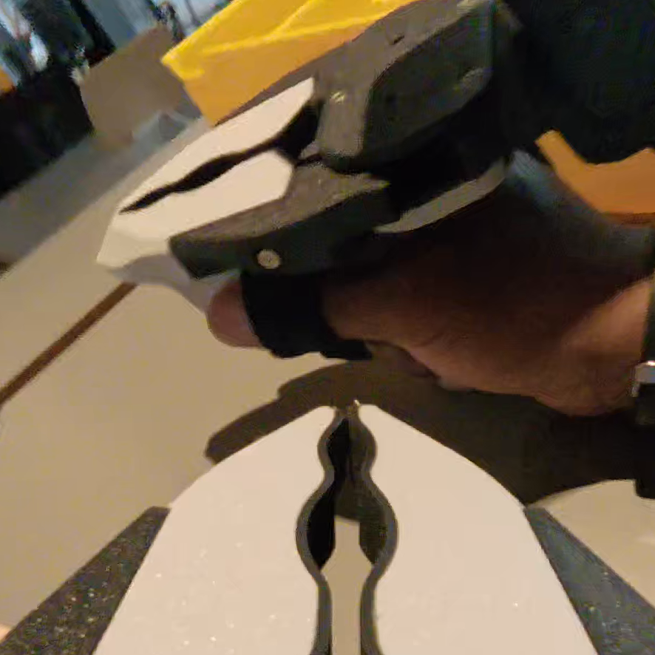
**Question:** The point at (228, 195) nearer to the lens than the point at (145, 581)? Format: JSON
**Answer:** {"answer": false}

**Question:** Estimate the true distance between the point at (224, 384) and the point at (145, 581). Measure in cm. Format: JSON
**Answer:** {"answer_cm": 23.2}

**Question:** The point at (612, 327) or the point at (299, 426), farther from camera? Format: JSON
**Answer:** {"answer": "point at (612, 327)"}

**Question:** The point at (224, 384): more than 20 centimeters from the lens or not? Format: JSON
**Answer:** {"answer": true}

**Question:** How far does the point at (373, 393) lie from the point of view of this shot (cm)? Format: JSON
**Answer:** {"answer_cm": 26.3}

